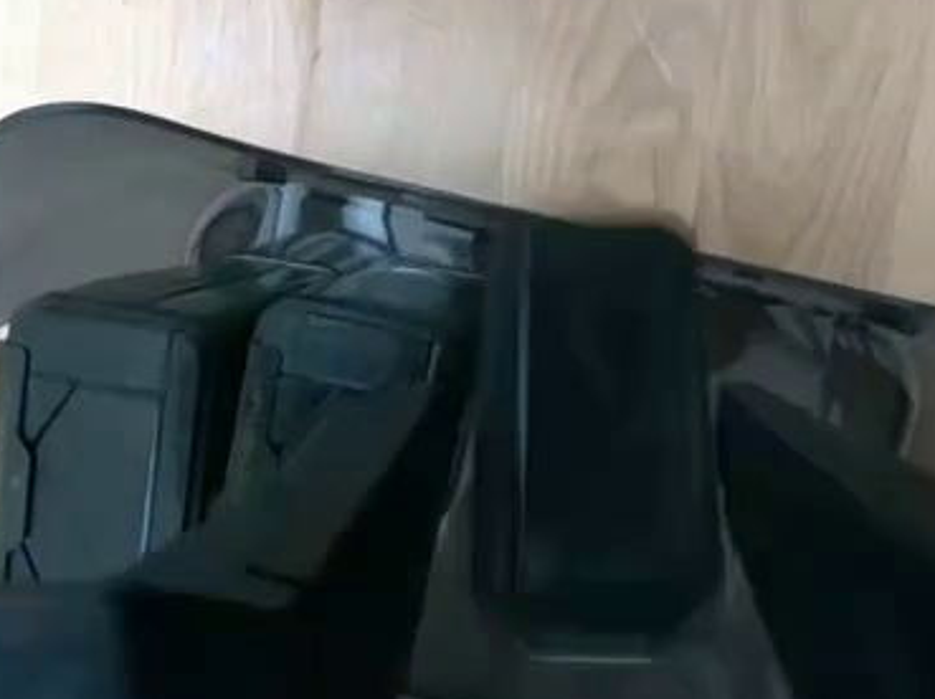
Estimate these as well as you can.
Tell me whether the dark tin at column 589, row 419 is above or below the gripper axis in the wrist view, and how far. (Unit: m)
=> 0.008 meters up
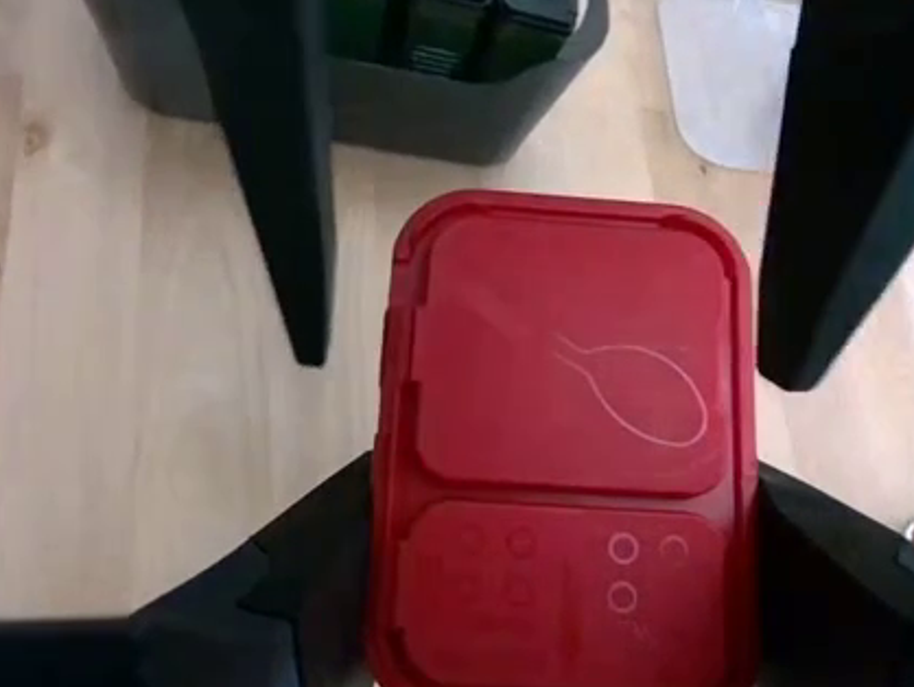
Tell me whether the red boxy spice tin at column 569, row 464 is above or below the gripper axis in the wrist view, and how far. (Unit: m)
=> 0.014 meters up
